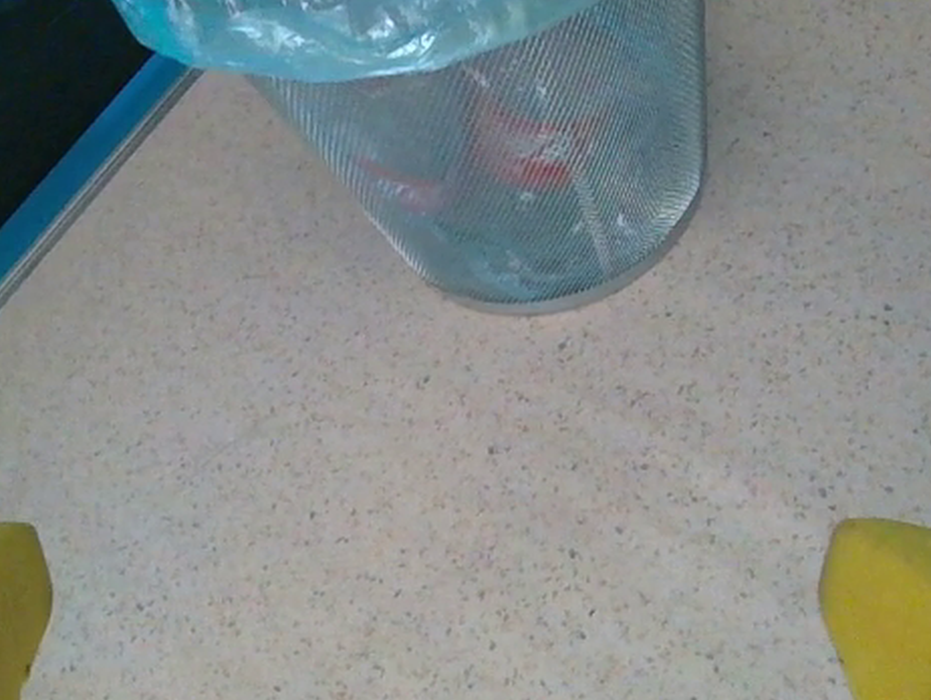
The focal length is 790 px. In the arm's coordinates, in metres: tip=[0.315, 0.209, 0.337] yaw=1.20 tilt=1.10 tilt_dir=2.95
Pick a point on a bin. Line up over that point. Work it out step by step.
Bin: pixel (579, 162)
Where the gripper would land: below the image
Offset right in the image ≈ 0.007 m
Offset up in the image ≈ 0.224 m
Image right, in the arm's axes = (cos(yaw), sin(yaw)) = (cos(1.20), sin(1.20)) = (0.362, 0.932)
Image up, in the arm's axes = (-sin(yaw), cos(yaw)) = (-0.932, 0.362)
Move = offset right · image right + offset up · image up = 0.007 · (0.362, 0.932) + 0.224 · (-0.932, 0.362) = (-0.206, 0.088) m
Goal = tip + move = (0.315, 0.209) + (-0.206, 0.088) = (0.109, 0.297) m
Length of the move = √((-0.206)² + 0.088²) = 0.224 m
Lined up before moving (within 0.02 m)? 0.224 ≥ 0.02, so no
